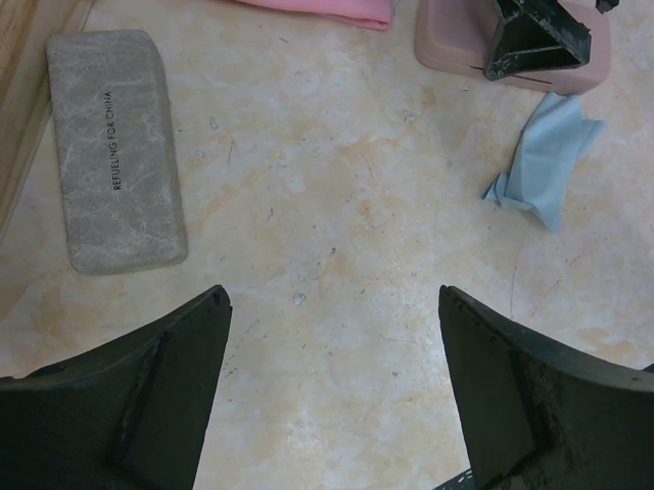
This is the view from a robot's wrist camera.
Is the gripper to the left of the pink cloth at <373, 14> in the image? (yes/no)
Yes.

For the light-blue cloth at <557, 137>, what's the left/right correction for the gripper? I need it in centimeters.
Maybe 18.8 cm to the right.

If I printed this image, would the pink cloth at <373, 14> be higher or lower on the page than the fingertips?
The pink cloth at <373, 14> is higher in the image.

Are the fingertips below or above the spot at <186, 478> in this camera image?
The fingertips appear above the spot at <186, 478> in the camera image.

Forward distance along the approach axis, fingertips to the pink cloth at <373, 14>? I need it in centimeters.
Roughly 26.4 cm ahead of the tips.

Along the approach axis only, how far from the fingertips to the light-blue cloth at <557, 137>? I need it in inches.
Roughly 8.2 in ahead of the tips.

